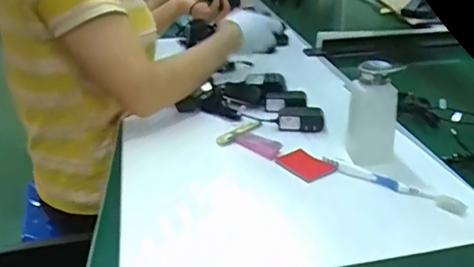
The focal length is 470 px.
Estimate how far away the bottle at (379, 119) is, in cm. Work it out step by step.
Edge pixels: (379, 60), (365, 166)
Real span across the view ~ 14.3 cm
Span in pixels = sqrt((379 - 365)**2 + (166 - 60)**2) = 107 px
Distance from the camera = focal length * real span / span in pixels = 470 * 14.3 / 107 = 62.8 cm
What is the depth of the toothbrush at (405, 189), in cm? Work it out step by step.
Edge pixels: (335, 163), (466, 210)
Real span across the view ~ 17.2 cm
Span in pixels = sqrt((466 - 335)**2 + (210 - 163)**2) = 139 px
Distance from the camera = focal length * real span / span in pixels = 470 * 17.2 / 139 = 58.2 cm
